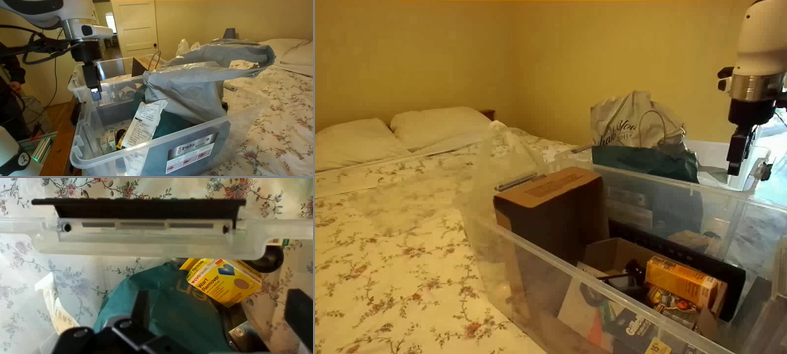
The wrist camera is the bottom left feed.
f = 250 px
Q1. Range to the yellow wart remover box at (x=226, y=281)? Give it in centimetres. Reply in plain English.
A1. The distance from the camera to the yellow wart remover box at (x=226, y=281) is 40.5 cm.

Q2. From the camera's point of view, is pixel (x=1, y=281) more than 100 cm away? Reply YES or NO.
A2. NO.

Q3. What is the Euclidean distance between the yellow wart remover box at (x=226, y=281) and pixel (x=195, y=300)? Give it in centimetres. Reply in plain English.
A3. Between the yellow wart remover box at (x=226, y=281) and pixel (x=195, y=300), the distance is 5.8 cm.

Q4. Tell me how far into the scene pixel (x=308, y=286) sits, measured from the camera. Give it in centimetres. Reply in plain English.
A4. Pixel (x=308, y=286) is at a depth of 41.2 cm.

Q5. For this image, determine the depth of pixel (x=278, y=321). Give it in centimetres. Reply in plain English.
A5. Pixel (x=278, y=321) sits 45.2 cm from the camera.

Q6. How far away from the viewer does pixel (x=260, y=187) sit? Give it in centimetres. Reply in plain English.
A6. The camera's distance to pixel (x=260, y=187) comes out to 38.1 cm.

